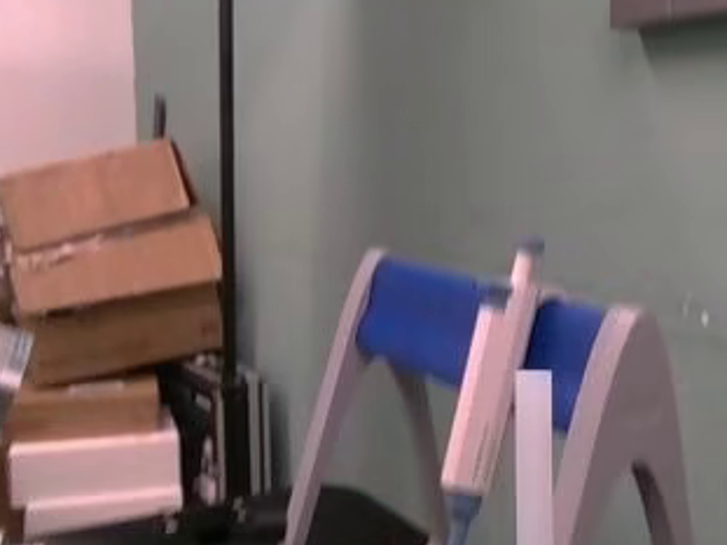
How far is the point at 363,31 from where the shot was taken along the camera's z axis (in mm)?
1451

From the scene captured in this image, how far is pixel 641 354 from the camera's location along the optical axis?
0.455 meters

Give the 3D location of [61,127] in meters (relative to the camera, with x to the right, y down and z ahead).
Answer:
(-0.809, -0.392, 2.616)

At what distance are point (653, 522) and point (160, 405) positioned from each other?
1632 millimetres

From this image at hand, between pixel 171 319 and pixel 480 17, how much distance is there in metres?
1.038

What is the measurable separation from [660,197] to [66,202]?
131.1 cm

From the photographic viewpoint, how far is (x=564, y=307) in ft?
1.653

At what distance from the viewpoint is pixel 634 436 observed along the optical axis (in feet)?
1.502

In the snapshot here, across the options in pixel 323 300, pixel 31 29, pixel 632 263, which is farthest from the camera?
pixel 31 29

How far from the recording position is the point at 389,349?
65.4 centimetres

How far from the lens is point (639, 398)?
1.499ft

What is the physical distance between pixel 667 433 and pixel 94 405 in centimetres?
152.3

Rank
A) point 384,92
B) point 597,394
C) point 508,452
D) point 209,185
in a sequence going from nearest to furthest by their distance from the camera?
point 597,394 → point 508,452 → point 384,92 → point 209,185

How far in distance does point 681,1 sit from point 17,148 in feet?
6.984

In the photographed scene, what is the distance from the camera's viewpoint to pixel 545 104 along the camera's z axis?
3.498 ft

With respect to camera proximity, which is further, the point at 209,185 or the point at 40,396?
the point at 209,185

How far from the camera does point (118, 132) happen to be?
8.753 feet

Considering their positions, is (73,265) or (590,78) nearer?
(590,78)

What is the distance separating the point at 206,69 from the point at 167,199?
0.379 metres

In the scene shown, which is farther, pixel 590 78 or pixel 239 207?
pixel 239 207

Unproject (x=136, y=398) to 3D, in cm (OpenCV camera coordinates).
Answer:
(-43.1, 24.4, 183.6)

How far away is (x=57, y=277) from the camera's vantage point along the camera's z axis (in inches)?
73.19

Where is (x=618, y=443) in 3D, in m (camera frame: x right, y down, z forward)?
(0.129, 0.087, 0.453)
